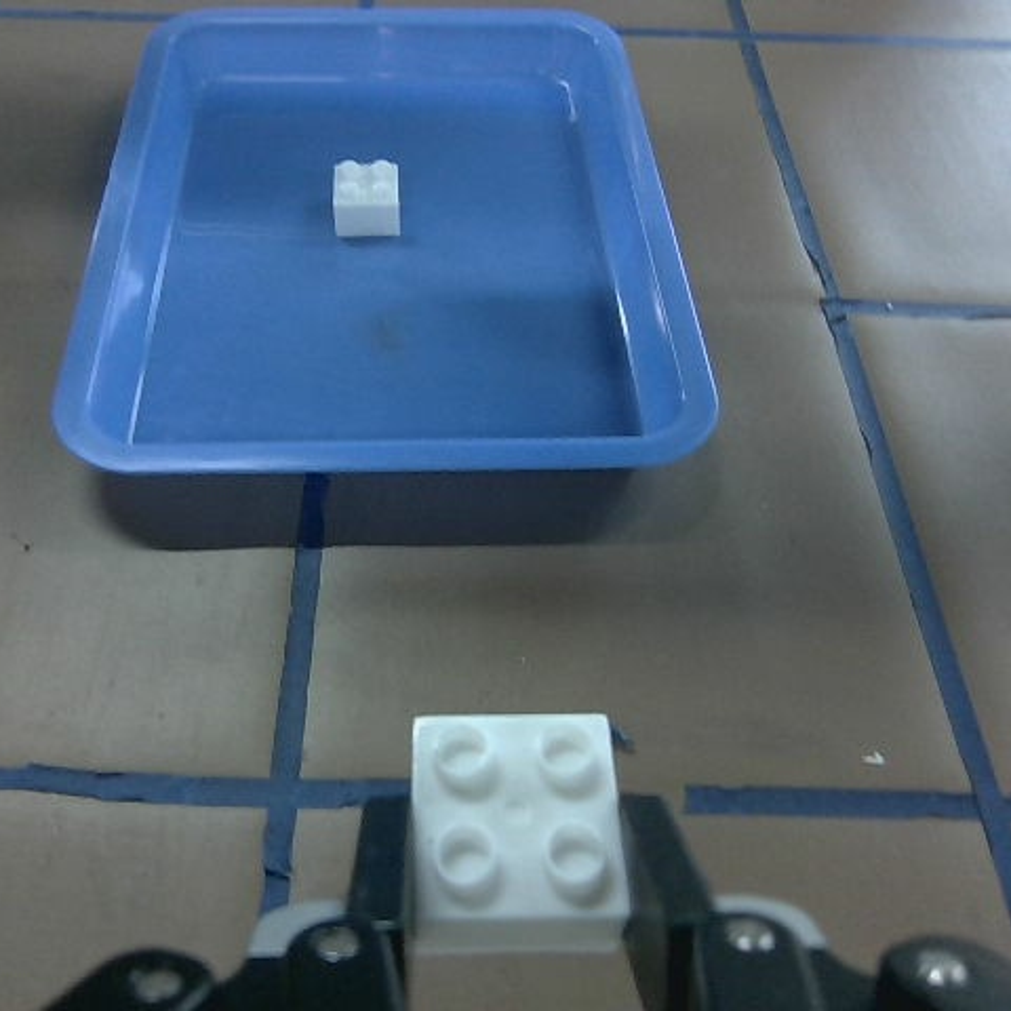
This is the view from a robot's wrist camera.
more distant: the block near (514, 822) or the tray near (519, 335) - the tray
breadth of the block near (514, 822) - 3.1 centimetres
the tray near (519, 335) → the block near (514, 822) length - 33.5 centimetres
